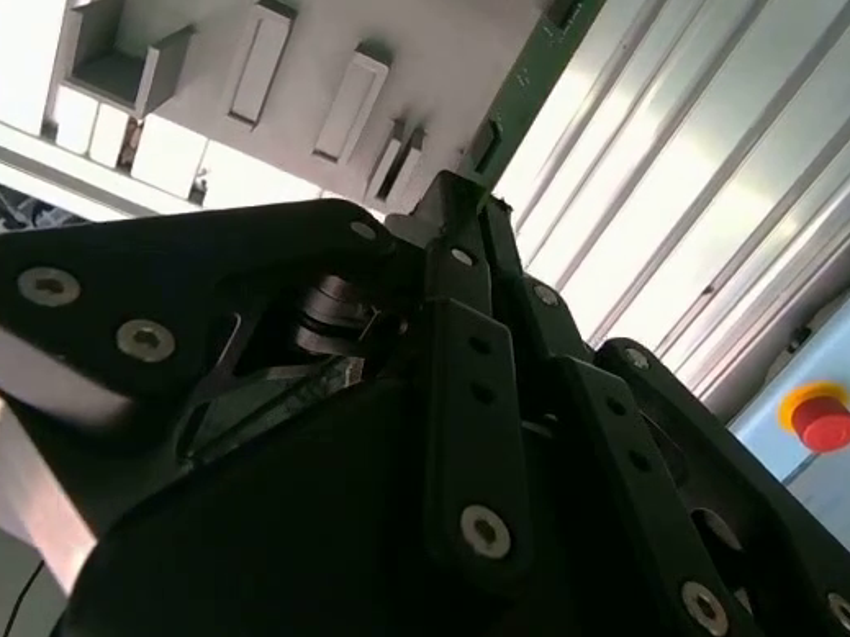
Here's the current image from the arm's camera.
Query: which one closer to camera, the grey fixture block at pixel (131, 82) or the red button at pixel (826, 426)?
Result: It looks like the grey fixture block is nearer.
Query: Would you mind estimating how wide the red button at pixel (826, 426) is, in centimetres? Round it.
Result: Approximately 3 centimetres.
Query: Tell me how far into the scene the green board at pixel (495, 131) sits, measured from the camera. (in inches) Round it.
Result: Roughly 6 inches.
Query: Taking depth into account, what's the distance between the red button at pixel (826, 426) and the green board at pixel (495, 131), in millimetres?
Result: Looks like 286 millimetres.
